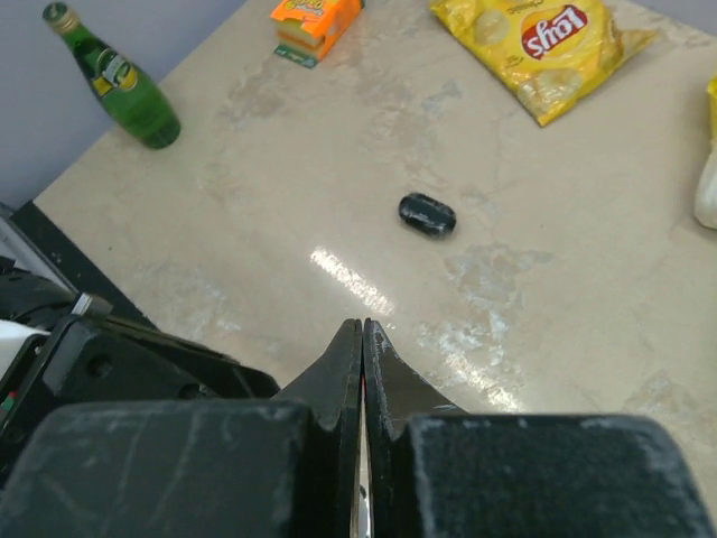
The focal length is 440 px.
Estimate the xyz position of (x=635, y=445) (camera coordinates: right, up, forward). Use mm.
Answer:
(20, -12, 32)

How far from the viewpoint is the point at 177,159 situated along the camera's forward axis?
57.9 centimetres

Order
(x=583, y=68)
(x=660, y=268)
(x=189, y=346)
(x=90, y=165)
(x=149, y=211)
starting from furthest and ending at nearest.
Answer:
(x=90, y=165) → (x=149, y=211) → (x=583, y=68) → (x=660, y=268) → (x=189, y=346)

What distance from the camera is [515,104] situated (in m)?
0.540

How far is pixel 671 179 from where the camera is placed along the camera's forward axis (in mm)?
483

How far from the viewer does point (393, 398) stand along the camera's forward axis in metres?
0.080

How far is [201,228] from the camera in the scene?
0.541 m

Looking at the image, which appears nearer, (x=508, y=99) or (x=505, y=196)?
(x=505, y=196)

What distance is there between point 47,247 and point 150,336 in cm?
51.3

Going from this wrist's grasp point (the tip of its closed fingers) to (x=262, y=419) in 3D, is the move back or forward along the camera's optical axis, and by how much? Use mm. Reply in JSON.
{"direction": "back", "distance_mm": 116}

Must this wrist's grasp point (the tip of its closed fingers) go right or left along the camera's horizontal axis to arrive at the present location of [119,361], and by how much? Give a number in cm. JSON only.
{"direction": "left", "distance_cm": 8.0}

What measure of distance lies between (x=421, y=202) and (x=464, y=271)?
0.292 feet

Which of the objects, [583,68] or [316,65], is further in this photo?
[316,65]

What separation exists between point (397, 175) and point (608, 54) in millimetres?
282

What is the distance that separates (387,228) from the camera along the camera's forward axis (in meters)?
0.508

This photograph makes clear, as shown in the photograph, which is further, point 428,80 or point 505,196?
point 428,80

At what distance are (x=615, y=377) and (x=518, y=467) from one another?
0.466 meters

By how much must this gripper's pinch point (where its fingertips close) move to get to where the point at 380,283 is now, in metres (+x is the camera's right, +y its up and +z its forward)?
(0.016, 0.010, 0.338)

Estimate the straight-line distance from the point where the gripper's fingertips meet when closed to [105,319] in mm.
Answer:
97

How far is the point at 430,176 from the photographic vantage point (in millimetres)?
523

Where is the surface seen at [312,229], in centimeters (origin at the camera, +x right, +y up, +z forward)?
(-6.5, 5.5, 52.0)

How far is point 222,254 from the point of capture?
1.721ft

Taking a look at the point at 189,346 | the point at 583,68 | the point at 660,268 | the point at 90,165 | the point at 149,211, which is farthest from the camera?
the point at 90,165

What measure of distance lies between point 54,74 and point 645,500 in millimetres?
718

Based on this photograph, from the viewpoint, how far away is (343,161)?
545mm

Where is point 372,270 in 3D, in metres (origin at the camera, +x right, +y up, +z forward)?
(0.006, 0.006, 0.494)

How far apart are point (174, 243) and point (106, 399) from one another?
432 millimetres
